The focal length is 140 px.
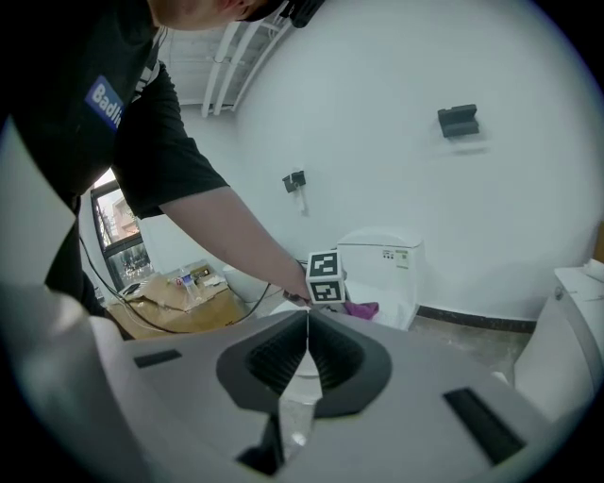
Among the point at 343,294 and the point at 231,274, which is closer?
the point at 343,294

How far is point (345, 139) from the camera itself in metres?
0.747

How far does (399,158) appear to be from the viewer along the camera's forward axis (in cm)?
58.2

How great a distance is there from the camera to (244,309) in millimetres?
1300

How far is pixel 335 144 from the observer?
811mm

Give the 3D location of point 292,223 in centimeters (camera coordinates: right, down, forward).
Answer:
(-13.8, -18.3, 141.8)

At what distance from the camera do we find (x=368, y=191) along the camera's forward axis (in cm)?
77.5

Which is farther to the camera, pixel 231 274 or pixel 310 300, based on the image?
pixel 231 274

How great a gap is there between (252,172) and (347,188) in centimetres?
140.0

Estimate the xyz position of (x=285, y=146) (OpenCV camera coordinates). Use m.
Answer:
(-0.182, -0.846, 1.127)

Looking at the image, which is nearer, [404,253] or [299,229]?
[404,253]

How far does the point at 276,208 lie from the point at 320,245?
0.695 meters

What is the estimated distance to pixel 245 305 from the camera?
1381 mm

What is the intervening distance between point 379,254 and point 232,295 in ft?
2.948

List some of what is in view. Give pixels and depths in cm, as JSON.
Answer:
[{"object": "cloth", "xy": [361, 309], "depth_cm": 33.0}, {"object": "toilet", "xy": [381, 270], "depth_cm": 56.0}]

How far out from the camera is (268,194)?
157.9 centimetres

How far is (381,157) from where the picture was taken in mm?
646

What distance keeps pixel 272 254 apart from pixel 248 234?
5.1 cm
